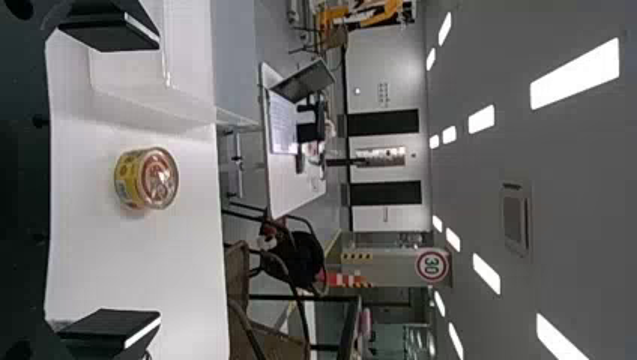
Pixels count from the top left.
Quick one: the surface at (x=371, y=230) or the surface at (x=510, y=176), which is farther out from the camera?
The farther one is the surface at (x=371, y=230).
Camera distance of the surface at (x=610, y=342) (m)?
Roughly 2.35 m.
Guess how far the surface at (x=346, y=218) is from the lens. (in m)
I'd estimate 7.42 m.
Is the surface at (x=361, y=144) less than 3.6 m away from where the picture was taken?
no
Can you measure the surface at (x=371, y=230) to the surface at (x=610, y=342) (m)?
The distance is about 5.17 m.
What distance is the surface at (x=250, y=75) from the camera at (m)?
Looks like 0.58 m.
